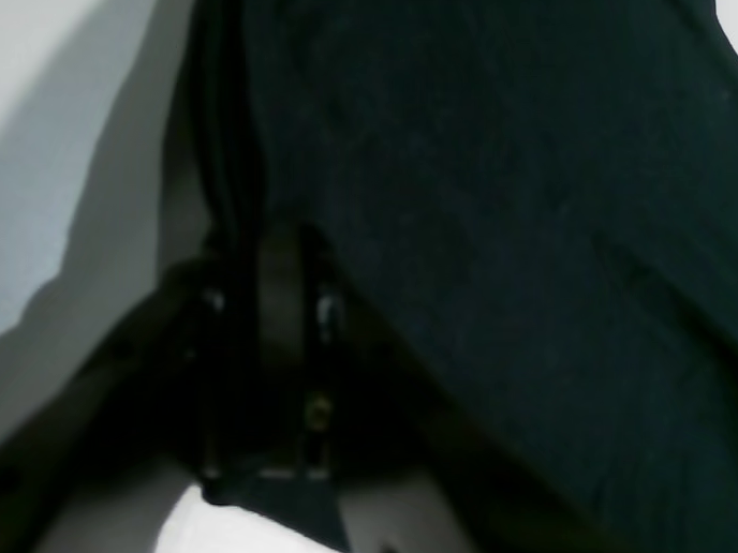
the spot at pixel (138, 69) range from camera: 4.8 inches.
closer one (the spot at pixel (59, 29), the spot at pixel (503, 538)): The spot at pixel (503, 538).
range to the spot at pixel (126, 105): 4.7 inches.
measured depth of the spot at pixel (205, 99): 4.8 inches.
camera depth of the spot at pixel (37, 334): 4.0 inches.
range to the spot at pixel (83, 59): 4.4 inches.
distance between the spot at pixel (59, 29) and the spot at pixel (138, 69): 0.7 inches.
